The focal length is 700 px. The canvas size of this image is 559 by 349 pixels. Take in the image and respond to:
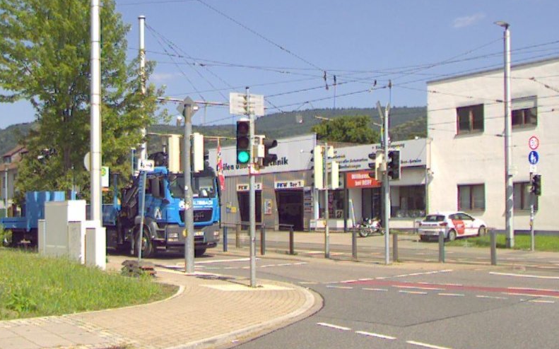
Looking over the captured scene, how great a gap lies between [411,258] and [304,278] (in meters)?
6.98

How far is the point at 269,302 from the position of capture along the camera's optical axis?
10727mm

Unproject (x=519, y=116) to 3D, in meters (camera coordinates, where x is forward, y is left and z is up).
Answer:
(40.36, -12.24, 2.86)

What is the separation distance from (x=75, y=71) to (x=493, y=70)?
26.3 meters

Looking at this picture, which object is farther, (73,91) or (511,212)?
(511,212)

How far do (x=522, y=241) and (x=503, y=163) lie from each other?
11.2 ft

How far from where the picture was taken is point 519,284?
50.3 ft

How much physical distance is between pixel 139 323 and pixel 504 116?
95.2 ft

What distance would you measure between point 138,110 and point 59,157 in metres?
3.16

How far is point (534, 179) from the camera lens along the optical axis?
129ft

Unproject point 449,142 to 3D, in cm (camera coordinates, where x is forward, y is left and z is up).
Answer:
(4295, -940, 171)

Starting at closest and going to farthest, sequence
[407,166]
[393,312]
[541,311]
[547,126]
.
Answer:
[393,312] → [541,311] → [547,126] → [407,166]

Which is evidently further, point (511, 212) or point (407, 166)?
point (407, 166)

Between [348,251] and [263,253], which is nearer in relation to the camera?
[263,253]

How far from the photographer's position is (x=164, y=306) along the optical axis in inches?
374

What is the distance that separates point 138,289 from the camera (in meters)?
11.2

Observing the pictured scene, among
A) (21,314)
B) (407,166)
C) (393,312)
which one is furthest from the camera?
(407,166)

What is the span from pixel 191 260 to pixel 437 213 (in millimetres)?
21268

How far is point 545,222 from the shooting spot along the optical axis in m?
38.9

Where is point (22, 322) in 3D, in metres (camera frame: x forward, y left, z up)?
(7.54, 2.93, -1.63)

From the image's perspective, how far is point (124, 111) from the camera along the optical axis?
23757mm

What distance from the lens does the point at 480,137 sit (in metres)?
41.6

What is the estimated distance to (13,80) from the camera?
22826 mm
